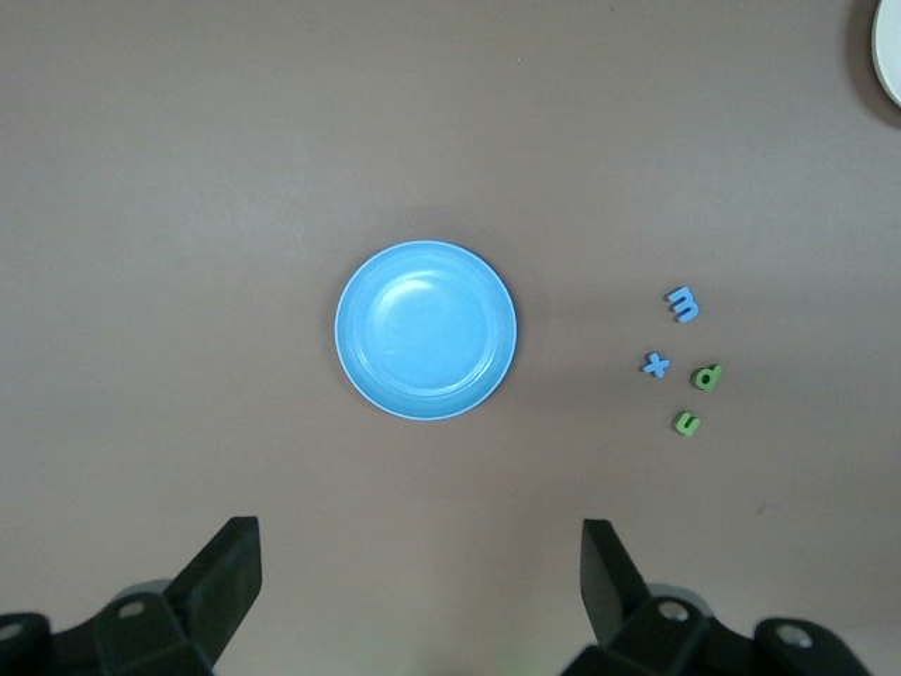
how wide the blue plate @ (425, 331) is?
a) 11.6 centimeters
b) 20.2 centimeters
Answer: b) 20.2 centimeters
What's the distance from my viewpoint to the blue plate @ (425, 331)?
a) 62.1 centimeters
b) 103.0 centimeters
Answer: a) 62.1 centimeters
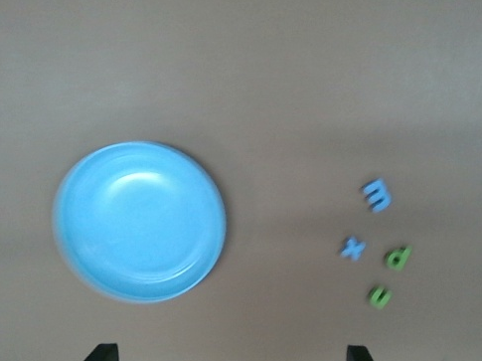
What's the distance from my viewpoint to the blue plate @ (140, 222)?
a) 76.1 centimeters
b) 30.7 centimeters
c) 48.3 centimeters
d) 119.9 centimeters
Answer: c) 48.3 centimeters
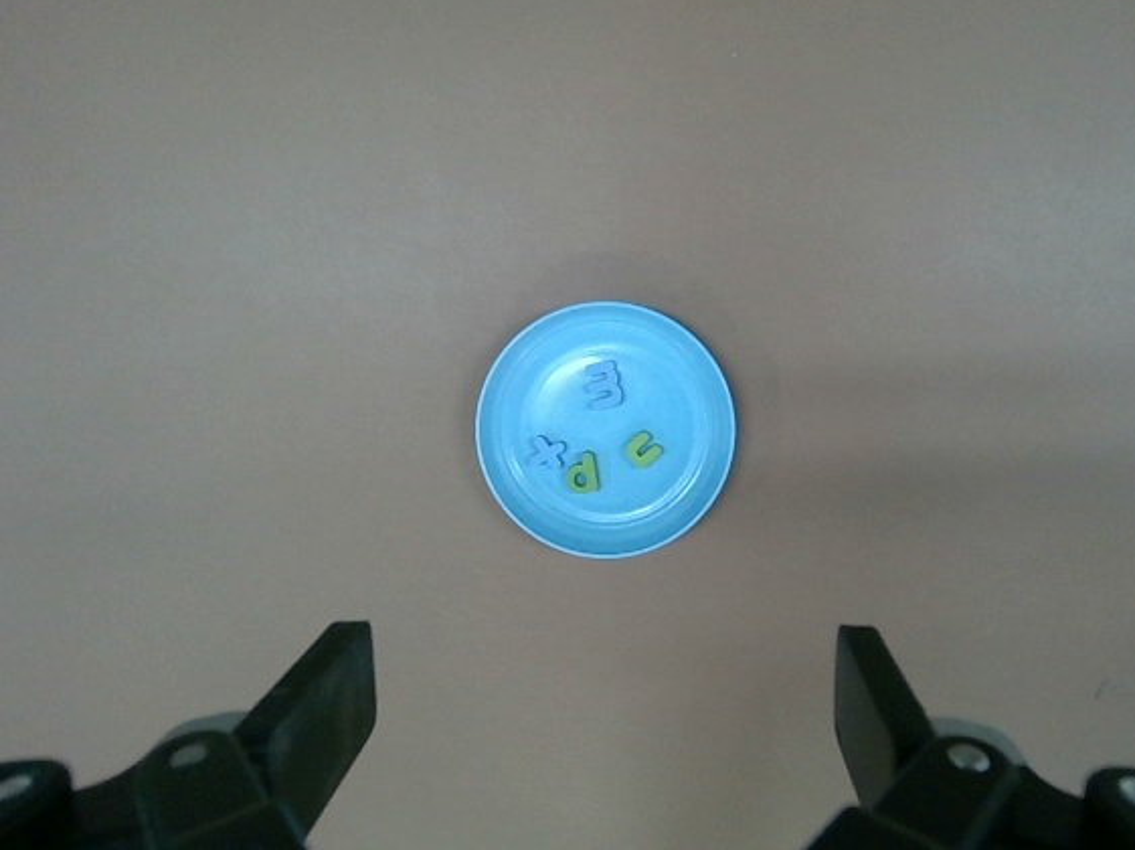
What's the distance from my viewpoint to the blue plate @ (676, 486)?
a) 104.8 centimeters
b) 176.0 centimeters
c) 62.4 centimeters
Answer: c) 62.4 centimeters
